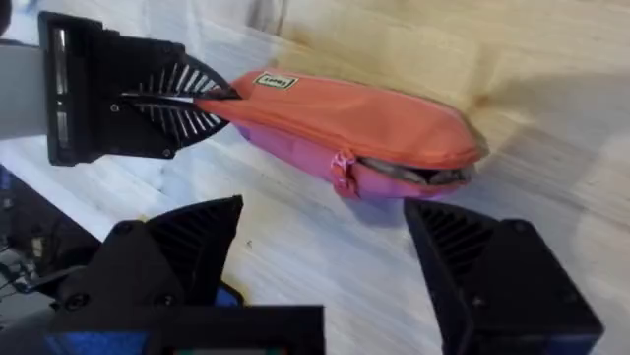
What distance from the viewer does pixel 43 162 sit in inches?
22.70

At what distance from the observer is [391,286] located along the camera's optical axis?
0.341 metres

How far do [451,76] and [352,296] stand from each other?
0.226m

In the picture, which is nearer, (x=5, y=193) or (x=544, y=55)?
(x=544, y=55)

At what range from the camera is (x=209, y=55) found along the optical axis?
1.308ft

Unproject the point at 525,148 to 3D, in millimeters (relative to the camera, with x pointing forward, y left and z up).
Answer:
(274, -157, 18)

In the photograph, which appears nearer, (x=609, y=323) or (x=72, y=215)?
(x=609, y=323)

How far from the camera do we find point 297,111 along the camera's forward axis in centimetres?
26.4

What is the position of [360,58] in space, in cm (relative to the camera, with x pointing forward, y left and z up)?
(32.2, -3.7, 10.2)

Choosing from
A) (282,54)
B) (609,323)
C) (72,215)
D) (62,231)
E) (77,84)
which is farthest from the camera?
(62,231)

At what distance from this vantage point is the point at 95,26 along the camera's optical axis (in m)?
0.249

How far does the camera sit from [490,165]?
28.7cm

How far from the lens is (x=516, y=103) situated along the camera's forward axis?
0.273 m

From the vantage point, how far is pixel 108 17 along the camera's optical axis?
461 millimetres

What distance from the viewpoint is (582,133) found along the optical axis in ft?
0.843

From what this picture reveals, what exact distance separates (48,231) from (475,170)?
9.152 feet

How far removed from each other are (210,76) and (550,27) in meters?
0.254

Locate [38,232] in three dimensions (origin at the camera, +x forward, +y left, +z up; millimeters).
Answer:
(2377, 1853, -396)

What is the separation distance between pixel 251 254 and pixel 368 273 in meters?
0.141

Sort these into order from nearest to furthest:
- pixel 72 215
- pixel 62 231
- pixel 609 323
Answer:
1. pixel 609 323
2. pixel 72 215
3. pixel 62 231

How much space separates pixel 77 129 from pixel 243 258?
22.9cm

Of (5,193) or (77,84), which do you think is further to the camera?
(5,193)

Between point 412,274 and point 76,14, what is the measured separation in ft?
1.775
